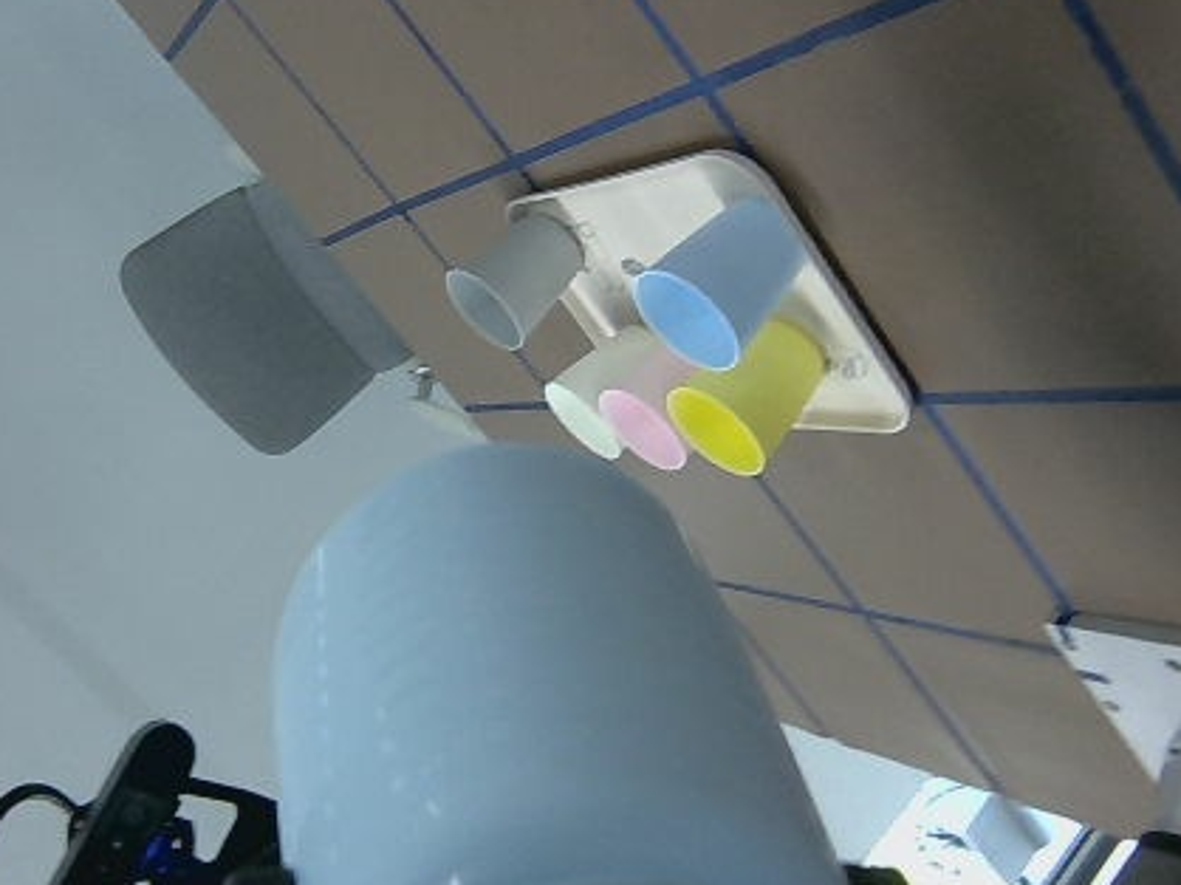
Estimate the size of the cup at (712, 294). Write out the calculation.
Physical size ≈ 10.2 cm
Edges: (666, 341), (787, 219)
Size in pixels = sqrt((787 - 666)^2 + (341 - 219)^2) = 172 px
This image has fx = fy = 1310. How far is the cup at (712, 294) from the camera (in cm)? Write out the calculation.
Depth = focal length * physical size / size in pixels = 1310 * 10.2 / 172 = 77.7 cm
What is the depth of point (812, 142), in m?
0.709
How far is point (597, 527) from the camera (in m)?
0.162
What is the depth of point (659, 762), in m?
0.125
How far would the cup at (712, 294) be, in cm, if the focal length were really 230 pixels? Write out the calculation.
Depth = focal length * physical size / size in pixels = 230 * 10.2 / 172 = 13.6 cm
